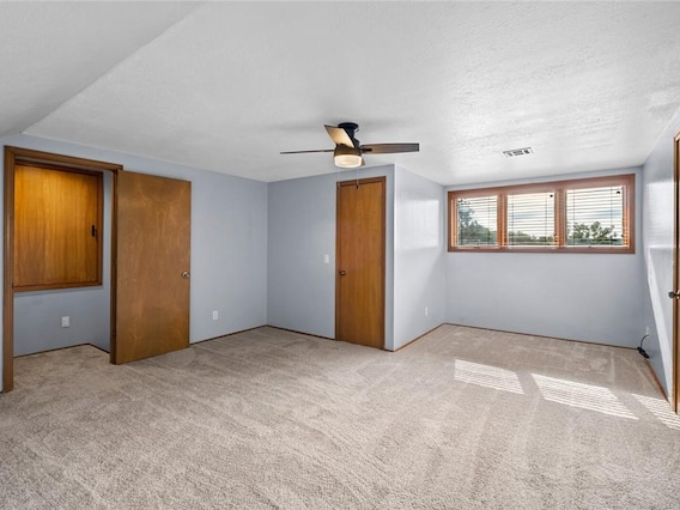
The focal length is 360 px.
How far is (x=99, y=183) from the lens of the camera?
4907mm

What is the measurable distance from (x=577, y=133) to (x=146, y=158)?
4474 millimetres

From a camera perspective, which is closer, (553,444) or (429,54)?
(429,54)

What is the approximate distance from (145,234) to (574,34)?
4236 mm

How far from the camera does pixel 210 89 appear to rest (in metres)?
2.36

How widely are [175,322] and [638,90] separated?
4.89m

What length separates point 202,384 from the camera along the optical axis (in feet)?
11.2

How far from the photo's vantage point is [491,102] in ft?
8.17

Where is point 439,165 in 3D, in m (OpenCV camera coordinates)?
(1.23, -1.10, 4.44)

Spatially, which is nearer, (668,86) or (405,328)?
(668,86)

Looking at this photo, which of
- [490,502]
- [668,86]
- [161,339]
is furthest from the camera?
[161,339]

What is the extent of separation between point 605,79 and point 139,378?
4.41m

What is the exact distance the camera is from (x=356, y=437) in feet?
8.10

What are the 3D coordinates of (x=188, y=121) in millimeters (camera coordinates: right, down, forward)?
(-1235, -1091, 2993)

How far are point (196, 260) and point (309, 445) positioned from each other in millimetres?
3184

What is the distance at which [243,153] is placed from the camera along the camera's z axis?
13.2ft

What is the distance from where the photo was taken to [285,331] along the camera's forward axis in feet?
18.0

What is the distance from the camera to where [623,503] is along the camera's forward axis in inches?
71.2

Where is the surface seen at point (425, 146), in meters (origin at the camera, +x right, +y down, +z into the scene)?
(0.86, -1.09, 3.62)

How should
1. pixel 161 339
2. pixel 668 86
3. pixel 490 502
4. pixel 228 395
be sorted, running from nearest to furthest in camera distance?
1. pixel 490 502
2. pixel 668 86
3. pixel 228 395
4. pixel 161 339

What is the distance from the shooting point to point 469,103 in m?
2.52

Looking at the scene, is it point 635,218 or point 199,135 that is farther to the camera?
point 635,218

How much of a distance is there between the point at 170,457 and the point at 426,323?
12.8 feet
